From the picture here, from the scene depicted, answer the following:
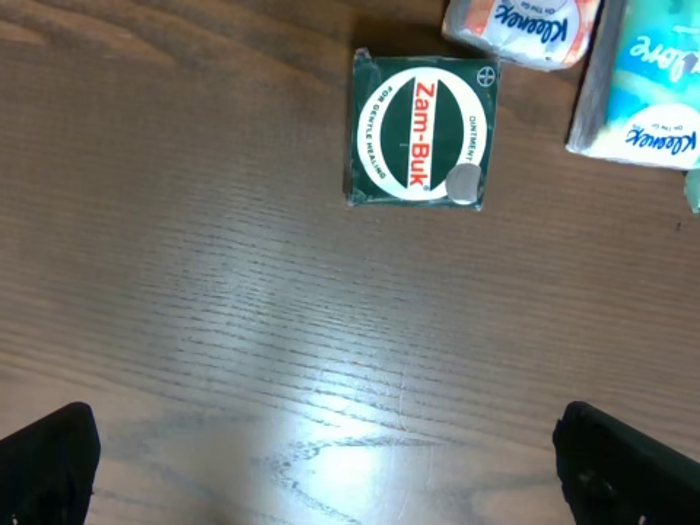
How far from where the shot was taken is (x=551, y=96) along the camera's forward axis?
22.5 centimetres

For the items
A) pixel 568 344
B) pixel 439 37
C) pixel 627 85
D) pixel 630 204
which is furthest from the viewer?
pixel 568 344

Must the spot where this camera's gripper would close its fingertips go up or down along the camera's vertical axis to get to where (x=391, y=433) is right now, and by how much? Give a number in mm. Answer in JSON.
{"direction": "down", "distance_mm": 64}

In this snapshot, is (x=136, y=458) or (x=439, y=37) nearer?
(x=439, y=37)

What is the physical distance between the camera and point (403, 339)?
0.841 ft

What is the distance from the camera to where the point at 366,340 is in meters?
0.26

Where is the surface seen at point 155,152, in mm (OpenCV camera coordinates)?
(-95, -54, 226)

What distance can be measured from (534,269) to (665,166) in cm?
7.1

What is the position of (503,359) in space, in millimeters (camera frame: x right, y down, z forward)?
(83, 53, 261)

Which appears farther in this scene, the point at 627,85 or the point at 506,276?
the point at 506,276

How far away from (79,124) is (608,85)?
0.24m

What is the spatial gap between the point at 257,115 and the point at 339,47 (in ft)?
0.16

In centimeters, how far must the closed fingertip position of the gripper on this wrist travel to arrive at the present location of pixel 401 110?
14.8

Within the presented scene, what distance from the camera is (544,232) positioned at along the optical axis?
0.795ft

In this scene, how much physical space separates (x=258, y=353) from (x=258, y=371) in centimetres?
1.1

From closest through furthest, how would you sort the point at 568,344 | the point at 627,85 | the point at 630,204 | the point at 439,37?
the point at 627,85 → the point at 439,37 → the point at 630,204 → the point at 568,344

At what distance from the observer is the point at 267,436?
27.1 centimetres

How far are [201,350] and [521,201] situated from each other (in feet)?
0.60

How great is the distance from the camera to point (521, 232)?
0.794ft

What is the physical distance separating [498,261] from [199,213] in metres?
0.15

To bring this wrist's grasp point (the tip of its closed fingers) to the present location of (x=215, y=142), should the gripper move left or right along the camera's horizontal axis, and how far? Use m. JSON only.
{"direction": "left", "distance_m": 0.058}

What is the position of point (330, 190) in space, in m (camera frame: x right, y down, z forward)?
(-0.010, -0.035, 0.233)

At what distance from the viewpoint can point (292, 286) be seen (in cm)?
24.7

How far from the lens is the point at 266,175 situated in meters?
0.23

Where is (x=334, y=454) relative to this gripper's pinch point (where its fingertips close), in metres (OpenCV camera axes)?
(-0.002, 0.078, 0.180)

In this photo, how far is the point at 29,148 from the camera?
22.3 centimetres

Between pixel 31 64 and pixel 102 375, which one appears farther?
pixel 102 375
